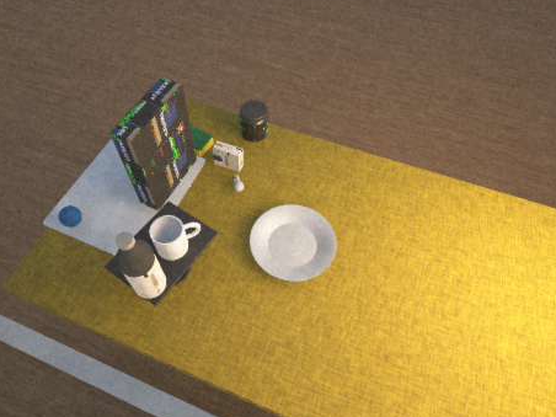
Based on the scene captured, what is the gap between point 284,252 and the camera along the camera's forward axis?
101.3 cm

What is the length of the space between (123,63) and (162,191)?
5.606 feet

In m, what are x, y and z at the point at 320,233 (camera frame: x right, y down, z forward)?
(0.108, 0.065, 1.042)

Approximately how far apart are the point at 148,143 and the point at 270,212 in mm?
356

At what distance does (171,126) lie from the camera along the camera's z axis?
0.957m

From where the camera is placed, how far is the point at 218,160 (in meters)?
1.140

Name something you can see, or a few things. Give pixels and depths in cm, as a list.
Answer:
- plate (293, 242): 102.9 cm
- jar (254, 121): 113.7 cm
- box (228, 156): 110.8 cm

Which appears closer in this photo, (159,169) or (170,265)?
(170,265)

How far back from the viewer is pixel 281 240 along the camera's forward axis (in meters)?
1.031

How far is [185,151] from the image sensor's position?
1.074m

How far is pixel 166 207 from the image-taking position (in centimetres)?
95.9

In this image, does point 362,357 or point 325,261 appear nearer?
point 362,357

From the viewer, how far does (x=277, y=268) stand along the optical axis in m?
0.979

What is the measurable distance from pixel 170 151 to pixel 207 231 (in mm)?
237

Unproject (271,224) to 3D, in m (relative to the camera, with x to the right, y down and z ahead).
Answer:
(-0.020, 0.043, 1.049)

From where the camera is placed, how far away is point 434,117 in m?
2.248

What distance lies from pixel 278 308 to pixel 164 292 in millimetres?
271
